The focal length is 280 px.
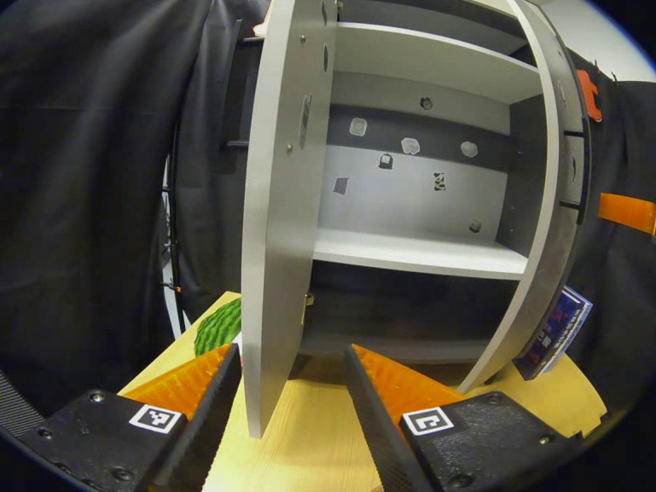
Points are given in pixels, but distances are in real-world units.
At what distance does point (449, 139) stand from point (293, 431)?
767 mm

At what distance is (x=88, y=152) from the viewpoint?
1.158 ft

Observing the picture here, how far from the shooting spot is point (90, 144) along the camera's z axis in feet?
1.16

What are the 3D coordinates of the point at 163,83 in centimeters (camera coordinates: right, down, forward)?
(-40.3, -46.2, 47.6)

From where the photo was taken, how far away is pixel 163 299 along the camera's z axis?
0.78 m

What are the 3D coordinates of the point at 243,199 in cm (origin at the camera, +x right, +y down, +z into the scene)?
(-23.3, -14.5, 72.1)

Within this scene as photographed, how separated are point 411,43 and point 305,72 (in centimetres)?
37.6

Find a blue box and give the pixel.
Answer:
[554,334]

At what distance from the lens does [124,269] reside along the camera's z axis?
1.781 ft

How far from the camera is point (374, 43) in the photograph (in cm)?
38.3

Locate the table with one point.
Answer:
(306,448)

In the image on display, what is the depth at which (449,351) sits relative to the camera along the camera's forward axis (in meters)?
0.42

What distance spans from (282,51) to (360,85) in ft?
1.85

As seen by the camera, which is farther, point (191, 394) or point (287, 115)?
point (287, 115)

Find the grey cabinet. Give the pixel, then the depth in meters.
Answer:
(419, 252), 0.435 meters

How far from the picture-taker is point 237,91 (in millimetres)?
619

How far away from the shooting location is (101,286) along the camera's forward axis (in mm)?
474

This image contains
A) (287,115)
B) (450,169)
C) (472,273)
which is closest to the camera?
(287,115)

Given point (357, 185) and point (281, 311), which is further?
point (357, 185)

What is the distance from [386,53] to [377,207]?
1.356 feet
